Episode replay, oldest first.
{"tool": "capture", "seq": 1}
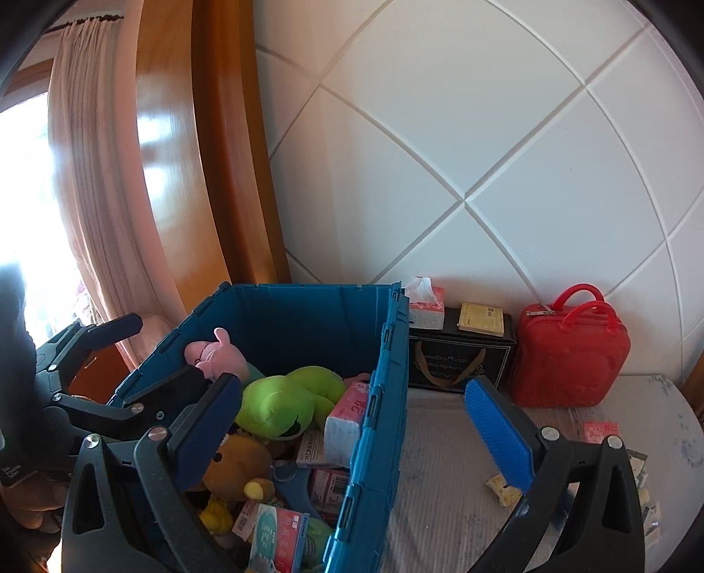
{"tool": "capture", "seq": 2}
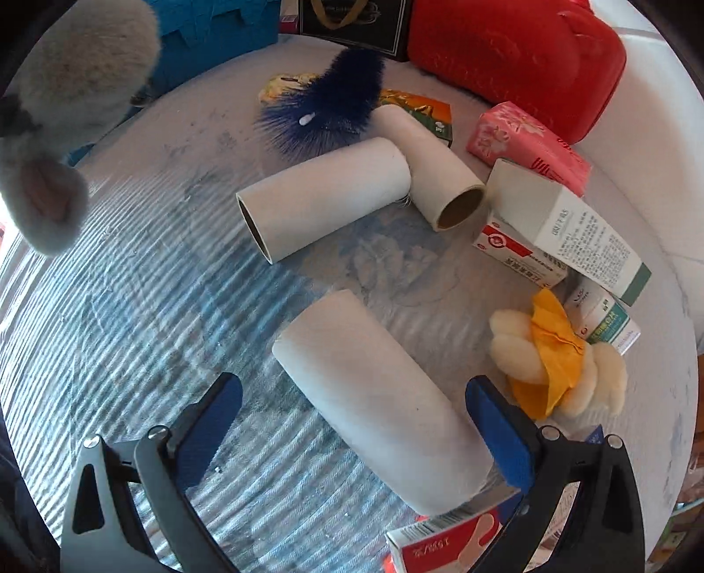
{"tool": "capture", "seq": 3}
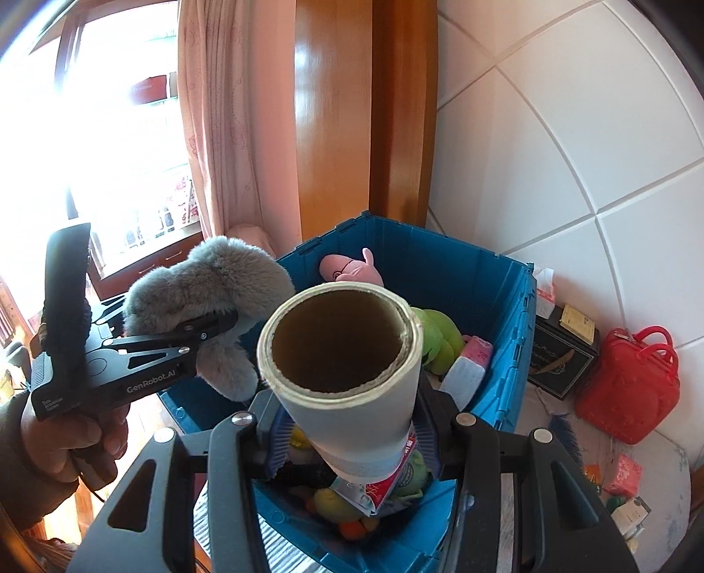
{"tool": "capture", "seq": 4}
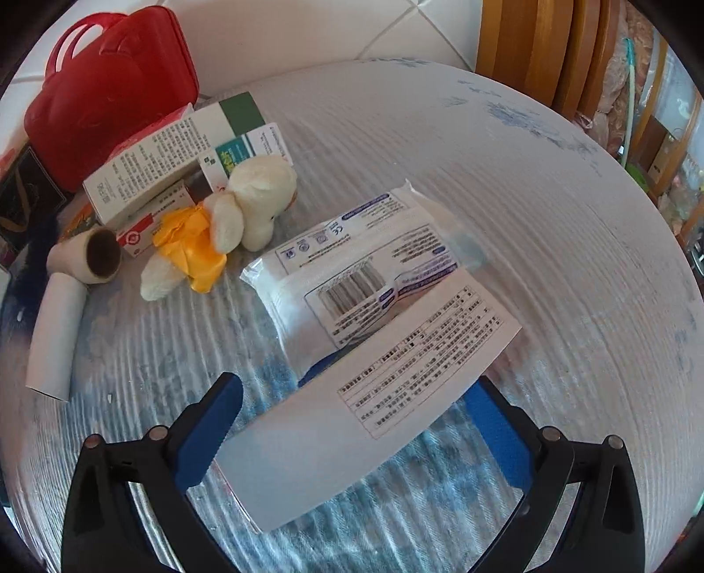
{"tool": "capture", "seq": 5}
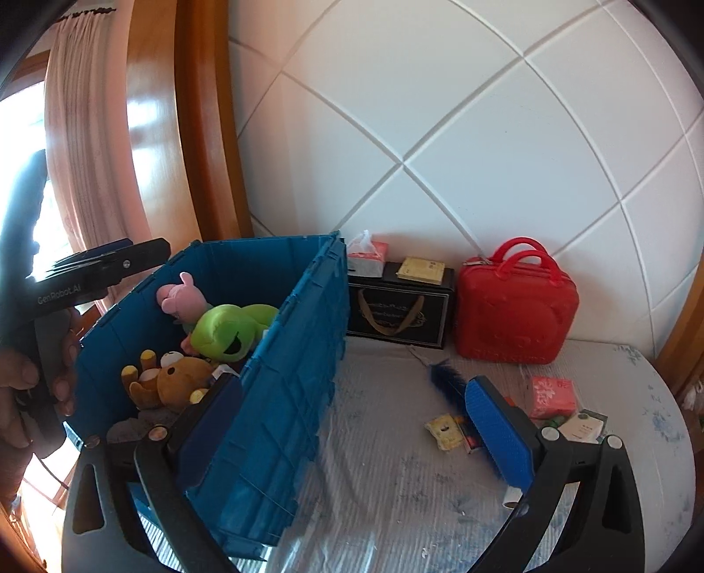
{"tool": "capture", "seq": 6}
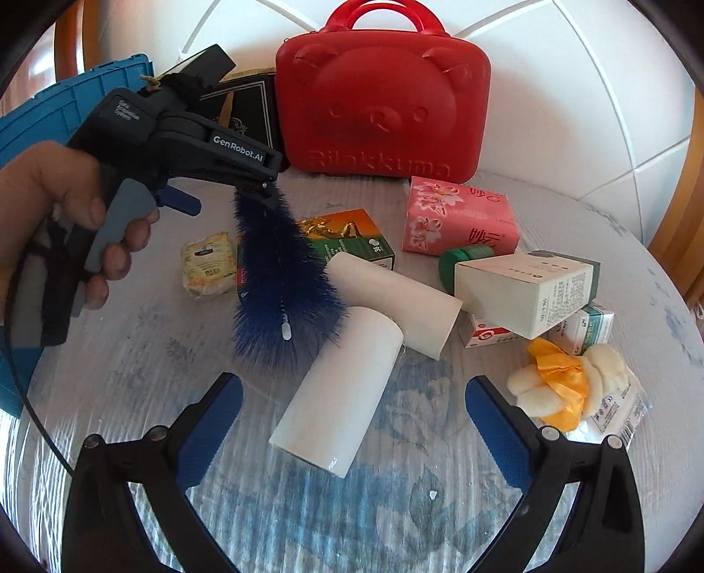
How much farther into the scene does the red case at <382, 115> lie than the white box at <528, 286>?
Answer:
By about 14.5 cm.
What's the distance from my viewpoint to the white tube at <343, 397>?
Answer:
About 13.9 cm.
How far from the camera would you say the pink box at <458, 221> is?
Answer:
The camera is 23.2 cm from the pink box at <458, 221>.
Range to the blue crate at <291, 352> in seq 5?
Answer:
Approximately 30.2 cm.
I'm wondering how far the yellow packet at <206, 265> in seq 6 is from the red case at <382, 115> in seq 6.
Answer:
That's roughly 26.9 cm.
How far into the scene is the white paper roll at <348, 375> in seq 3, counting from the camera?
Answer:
The depth is 11.8 cm.
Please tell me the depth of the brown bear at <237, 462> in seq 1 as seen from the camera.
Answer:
The depth is 28.9 cm.
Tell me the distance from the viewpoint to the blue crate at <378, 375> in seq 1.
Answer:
Around 30.4 cm.
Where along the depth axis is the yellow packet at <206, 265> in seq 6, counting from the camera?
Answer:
That's 23.5 cm.
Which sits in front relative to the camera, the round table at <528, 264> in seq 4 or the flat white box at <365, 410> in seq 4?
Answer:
The flat white box is closer.
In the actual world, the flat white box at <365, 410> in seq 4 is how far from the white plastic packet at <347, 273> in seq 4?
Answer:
Around 6.0 cm.
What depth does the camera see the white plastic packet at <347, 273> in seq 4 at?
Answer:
The white plastic packet at <347, 273> in seq 4 sits about 12.2 cm away.
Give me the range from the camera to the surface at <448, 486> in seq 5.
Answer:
That's 37.7 cm.
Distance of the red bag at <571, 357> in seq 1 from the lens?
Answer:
I'd say 40.2 cm.
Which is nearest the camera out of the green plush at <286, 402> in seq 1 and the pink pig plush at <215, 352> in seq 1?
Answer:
The closer one is the green plush.
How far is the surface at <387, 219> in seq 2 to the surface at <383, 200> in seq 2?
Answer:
Straight line: 2.2 cm.
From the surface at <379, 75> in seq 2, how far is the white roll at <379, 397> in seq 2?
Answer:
That's roughly 32.0 cm.
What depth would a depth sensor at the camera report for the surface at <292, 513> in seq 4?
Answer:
7.3 cm or so.
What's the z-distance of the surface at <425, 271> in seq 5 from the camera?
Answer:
Its depth is about 63.0 cm.
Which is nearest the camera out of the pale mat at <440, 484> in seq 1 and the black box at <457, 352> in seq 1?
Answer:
The pale mat, I think.
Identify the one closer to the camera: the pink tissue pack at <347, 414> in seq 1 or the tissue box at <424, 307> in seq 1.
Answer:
The pink tissue pack is nearer the lens.
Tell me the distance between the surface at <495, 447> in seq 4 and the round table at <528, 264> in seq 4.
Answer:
They're about 11.3 cm apart.
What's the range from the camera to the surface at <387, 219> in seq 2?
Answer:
It's 17.8 cm away.
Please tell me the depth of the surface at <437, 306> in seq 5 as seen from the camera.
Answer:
The depth is 60.8 cm.
